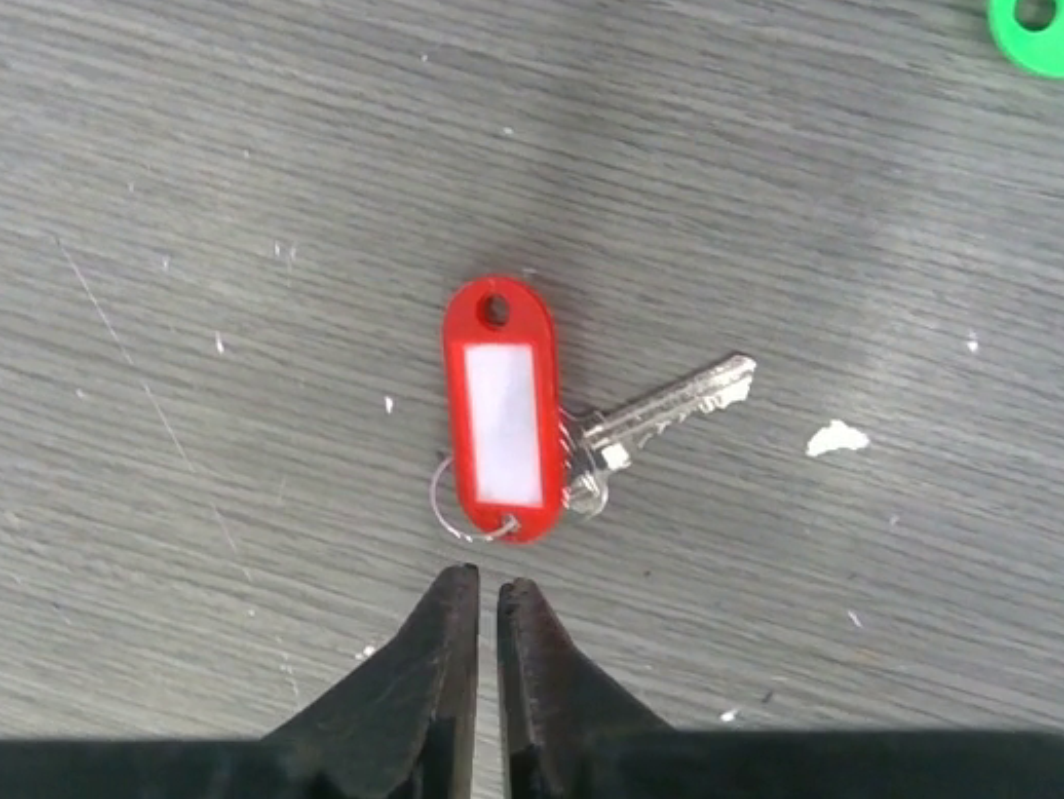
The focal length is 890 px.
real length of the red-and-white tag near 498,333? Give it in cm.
~4.8 cm
